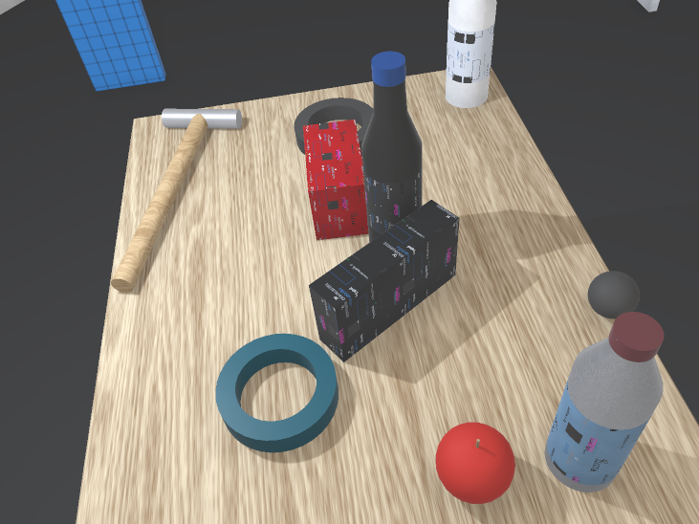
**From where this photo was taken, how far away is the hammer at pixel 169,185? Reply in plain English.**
Approximately 0.779 m.

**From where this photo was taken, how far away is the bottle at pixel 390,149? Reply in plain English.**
Approximately 0.586 m.

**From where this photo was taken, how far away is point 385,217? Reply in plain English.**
Approximately 0.647 m.

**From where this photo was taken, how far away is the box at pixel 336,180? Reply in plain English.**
Approximately 0.677 m.

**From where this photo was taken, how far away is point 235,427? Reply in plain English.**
Approximately 0.549 m.

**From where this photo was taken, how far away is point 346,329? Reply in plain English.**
Approximately 0.580 m.

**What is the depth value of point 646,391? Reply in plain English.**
About 0.408 m from the camera.

